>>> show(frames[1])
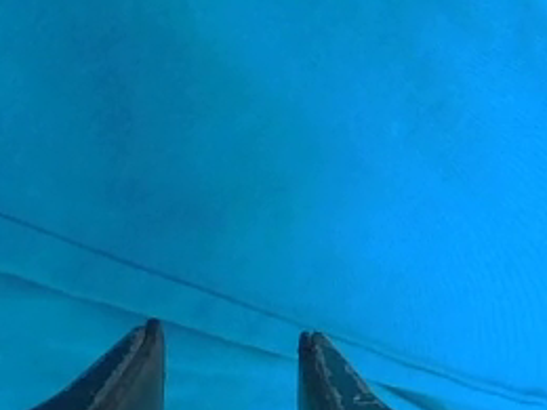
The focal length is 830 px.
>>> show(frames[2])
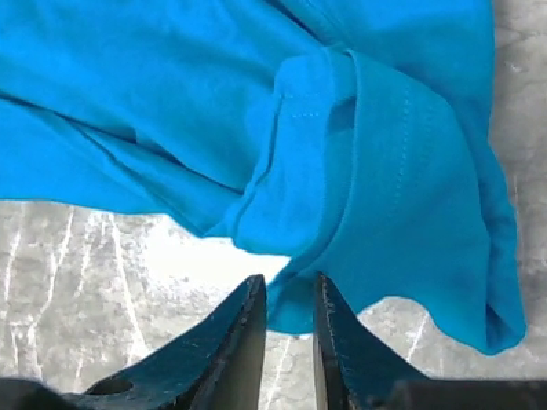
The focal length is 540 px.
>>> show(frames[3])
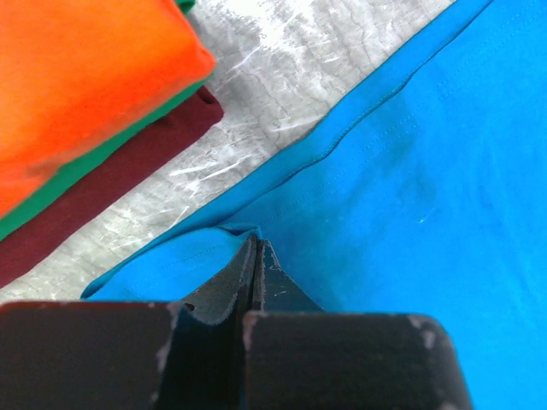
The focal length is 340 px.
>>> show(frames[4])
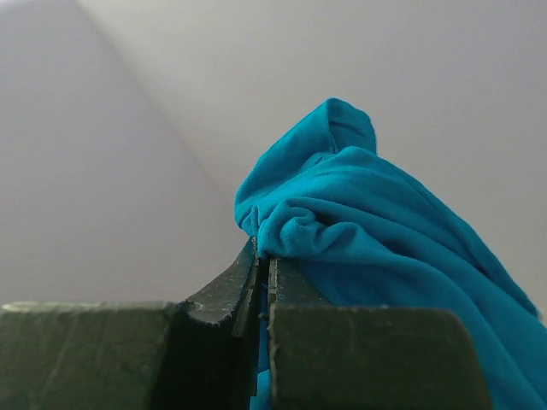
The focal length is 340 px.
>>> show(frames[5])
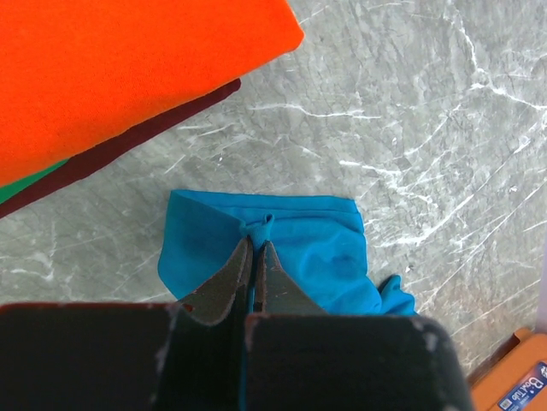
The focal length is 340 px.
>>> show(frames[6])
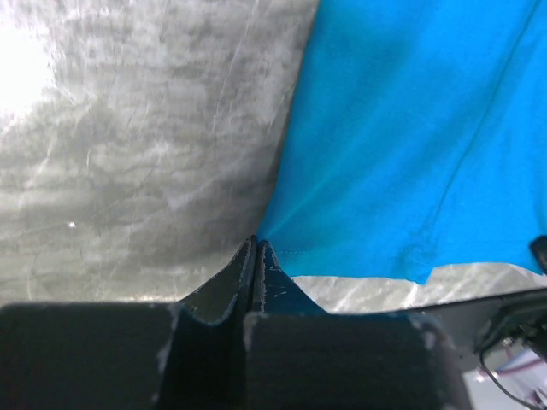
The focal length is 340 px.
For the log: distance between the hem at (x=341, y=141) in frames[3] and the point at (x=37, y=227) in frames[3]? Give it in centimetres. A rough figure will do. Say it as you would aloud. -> fourteen centimetres
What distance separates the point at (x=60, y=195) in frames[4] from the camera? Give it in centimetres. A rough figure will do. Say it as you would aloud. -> sixty-four centimetres
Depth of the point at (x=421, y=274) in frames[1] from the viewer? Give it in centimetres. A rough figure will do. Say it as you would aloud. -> twenty-three centimetres
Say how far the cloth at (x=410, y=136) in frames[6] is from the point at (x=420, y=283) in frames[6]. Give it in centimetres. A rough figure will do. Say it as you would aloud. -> twelve centimetres
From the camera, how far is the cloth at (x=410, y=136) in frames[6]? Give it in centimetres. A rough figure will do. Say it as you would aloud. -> sixteen centimetres
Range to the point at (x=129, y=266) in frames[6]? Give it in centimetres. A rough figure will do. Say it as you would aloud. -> fifteen centimetres
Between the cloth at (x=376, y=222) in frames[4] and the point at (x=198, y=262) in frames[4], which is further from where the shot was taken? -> the point at (x=198, y=262) in frames[4]
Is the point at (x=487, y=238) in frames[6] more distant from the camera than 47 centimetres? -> no
